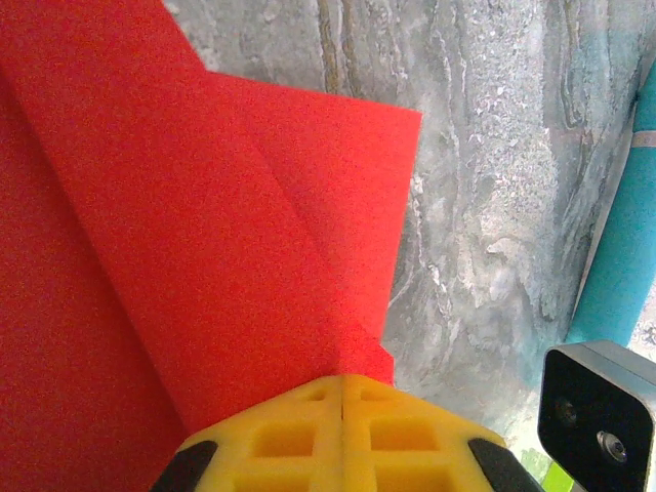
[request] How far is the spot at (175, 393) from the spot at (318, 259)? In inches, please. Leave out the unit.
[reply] 1.4
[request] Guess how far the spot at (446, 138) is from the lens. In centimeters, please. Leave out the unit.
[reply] 11.4
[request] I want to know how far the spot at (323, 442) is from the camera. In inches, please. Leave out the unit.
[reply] 2.5
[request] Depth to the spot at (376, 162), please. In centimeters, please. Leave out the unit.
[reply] 8.9
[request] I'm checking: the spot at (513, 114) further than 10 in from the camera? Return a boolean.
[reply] false
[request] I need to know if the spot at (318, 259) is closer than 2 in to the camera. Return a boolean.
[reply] false
